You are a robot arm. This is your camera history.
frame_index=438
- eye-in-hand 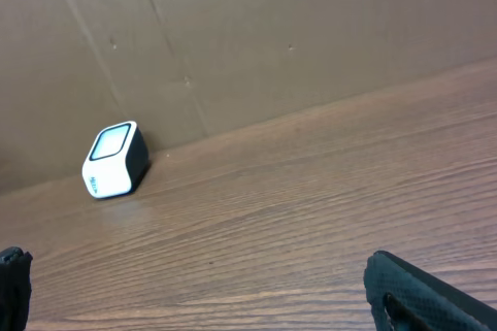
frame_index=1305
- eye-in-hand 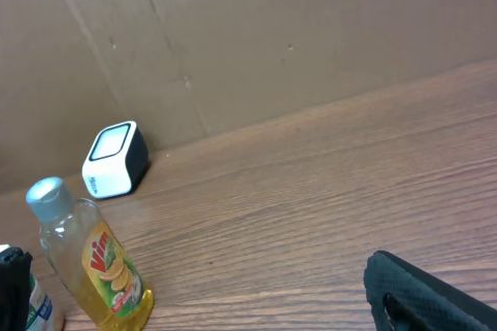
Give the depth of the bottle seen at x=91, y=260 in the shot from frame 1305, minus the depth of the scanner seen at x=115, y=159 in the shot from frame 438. -276mm
